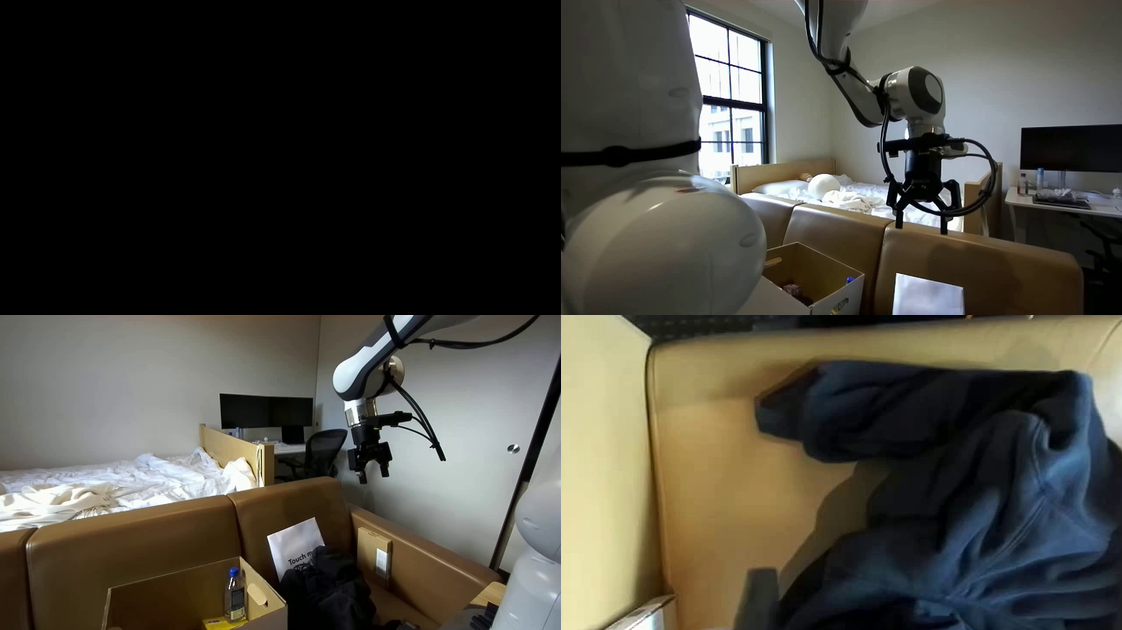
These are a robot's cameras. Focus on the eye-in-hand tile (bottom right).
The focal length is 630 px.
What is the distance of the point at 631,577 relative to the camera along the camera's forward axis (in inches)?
26.89

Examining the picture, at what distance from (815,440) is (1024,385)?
0.220 meters

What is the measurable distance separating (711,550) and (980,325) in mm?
410

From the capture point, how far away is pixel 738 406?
0.748 metres

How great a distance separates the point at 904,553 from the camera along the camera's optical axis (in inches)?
22.29

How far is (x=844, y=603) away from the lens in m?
0.582

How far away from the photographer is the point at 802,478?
28.57 inches

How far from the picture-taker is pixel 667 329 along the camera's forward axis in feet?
4.031

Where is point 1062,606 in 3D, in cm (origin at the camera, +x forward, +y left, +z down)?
(59.4, -21.1, 12.9)

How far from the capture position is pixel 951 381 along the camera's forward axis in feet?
2.170

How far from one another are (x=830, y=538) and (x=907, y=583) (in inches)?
6.56

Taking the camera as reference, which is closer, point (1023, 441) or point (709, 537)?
point (1023, 441)

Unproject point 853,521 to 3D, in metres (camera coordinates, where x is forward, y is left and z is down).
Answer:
(0.709, -0.013, 0.055)

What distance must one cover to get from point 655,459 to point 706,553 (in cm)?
13.0

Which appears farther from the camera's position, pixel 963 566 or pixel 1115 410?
pixel 1115 410

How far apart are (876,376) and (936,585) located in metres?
0.249

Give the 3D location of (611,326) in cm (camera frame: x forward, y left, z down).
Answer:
(67.0, 23.9, -15.1)

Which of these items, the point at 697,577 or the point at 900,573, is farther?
the point at 697,577

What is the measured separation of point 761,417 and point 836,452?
0.306 ft

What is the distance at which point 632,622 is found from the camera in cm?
64.5

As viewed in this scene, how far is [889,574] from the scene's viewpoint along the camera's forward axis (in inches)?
22.32
